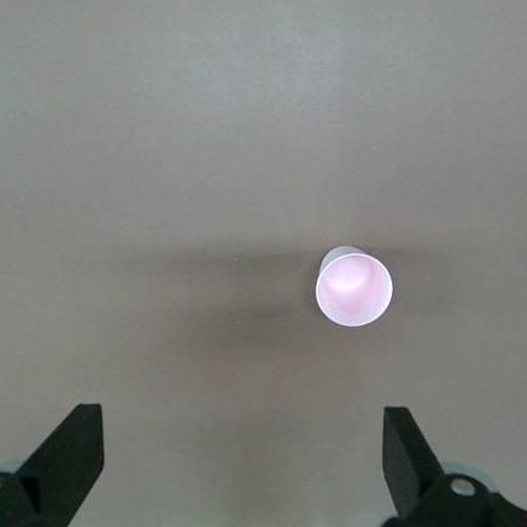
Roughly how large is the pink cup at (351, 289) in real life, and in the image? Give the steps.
True size: about 8.5 cm
Endpoints: (335, 322), (368, 256)
Size in pixels = sqrt((368 - 335)^2 + (322 - 256)^2) = 74 px
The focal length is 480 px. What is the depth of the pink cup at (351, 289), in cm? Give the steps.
Distance from the camera = focal length * true size / size in pixels = 480 * 8.5 / 74 = 55.1 cm
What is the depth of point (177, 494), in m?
0.628
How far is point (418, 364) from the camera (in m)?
0.582
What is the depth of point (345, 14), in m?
0.505
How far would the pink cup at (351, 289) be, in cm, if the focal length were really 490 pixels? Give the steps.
Distance from the camera = focal length * true size / size in pixels = 490 * 8.5 / 74 = 56.3 cm
